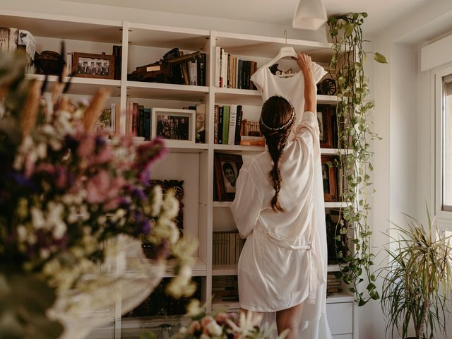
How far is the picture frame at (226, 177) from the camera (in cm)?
303.1
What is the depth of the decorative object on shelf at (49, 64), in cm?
272.3
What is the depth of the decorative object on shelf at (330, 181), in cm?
315.2
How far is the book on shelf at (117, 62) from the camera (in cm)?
287.9
